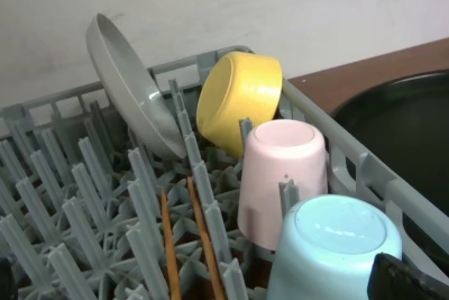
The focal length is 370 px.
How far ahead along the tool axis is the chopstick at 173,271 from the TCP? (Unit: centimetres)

14.7 centimetres

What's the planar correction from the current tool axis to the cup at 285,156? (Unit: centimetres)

right: 6.3 centimetres, down: 4.5 centimetres

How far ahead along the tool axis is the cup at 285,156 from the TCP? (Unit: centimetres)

15.3 centimetres

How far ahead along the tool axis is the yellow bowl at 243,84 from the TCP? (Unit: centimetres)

27.4 centimetres

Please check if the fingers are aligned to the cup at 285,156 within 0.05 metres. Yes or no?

no

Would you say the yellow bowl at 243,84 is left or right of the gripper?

right

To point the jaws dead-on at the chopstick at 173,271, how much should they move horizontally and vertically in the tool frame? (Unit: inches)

left: 0.7 inches, down: 5.7 inches

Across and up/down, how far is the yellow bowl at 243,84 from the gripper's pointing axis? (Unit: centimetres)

right: 4.7 centimetres, down: 3.0 centimetres

